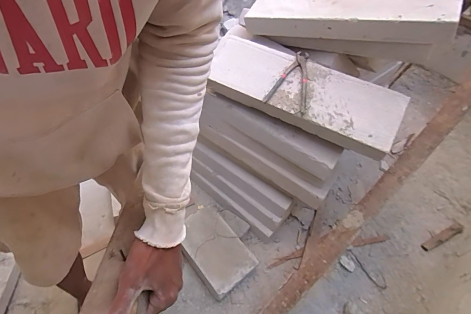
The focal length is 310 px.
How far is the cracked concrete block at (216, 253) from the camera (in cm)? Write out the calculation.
Endpoints: (186, 218), (239, 282)
True span ~ 33.5 cm
Span in pixels = sqrt((239 - 186)**2 + (282 - 218)**2) = 83 px
Depth = focal length * true span / span in pixels = 310 * 33.5 / 83 = 125.1 cm
